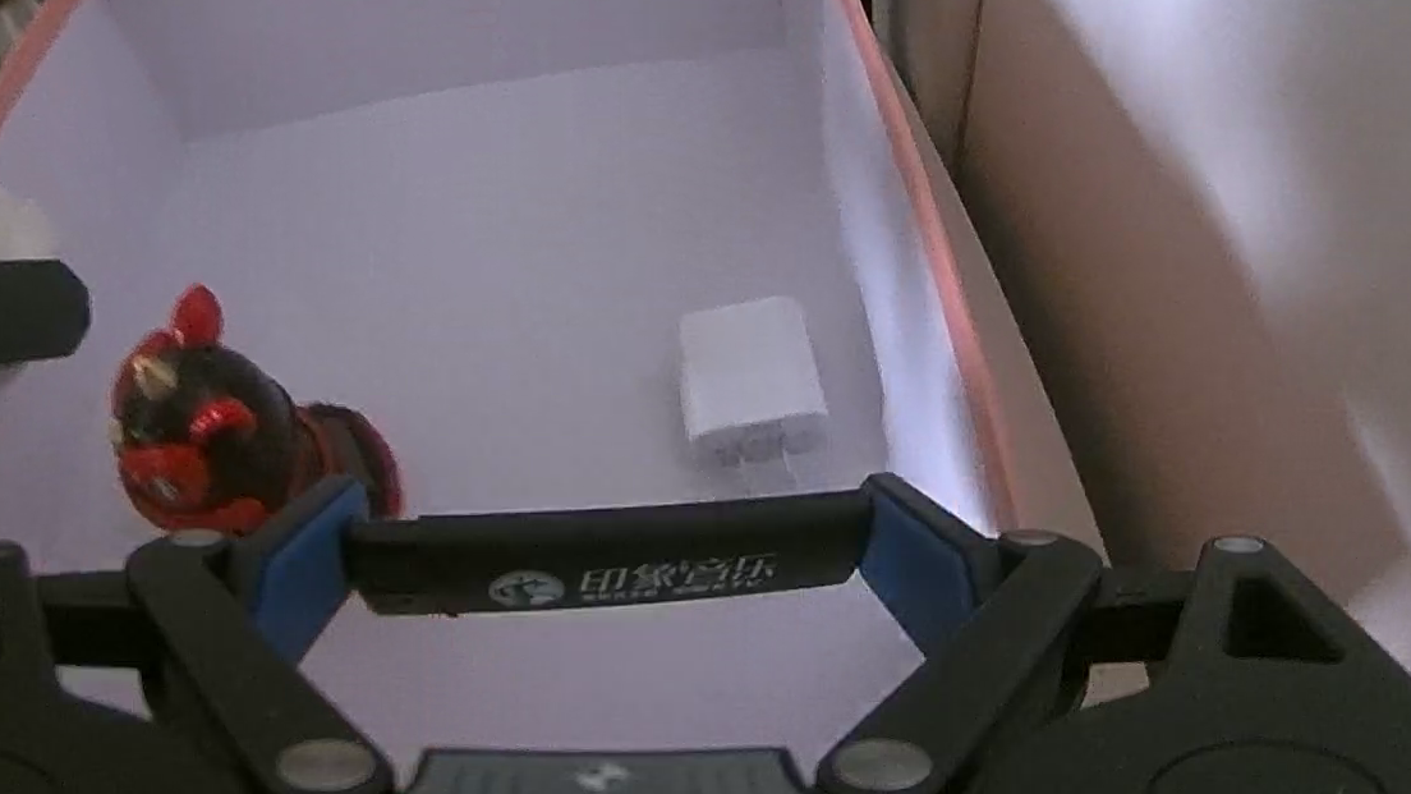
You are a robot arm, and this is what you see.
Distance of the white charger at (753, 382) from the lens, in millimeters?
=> 284 millimeters
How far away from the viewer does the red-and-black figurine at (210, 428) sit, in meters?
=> 0.237 meters
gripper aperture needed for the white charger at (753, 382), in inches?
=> 1.7 inches
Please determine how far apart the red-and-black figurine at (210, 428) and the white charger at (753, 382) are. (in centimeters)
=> 15.8 centimeters
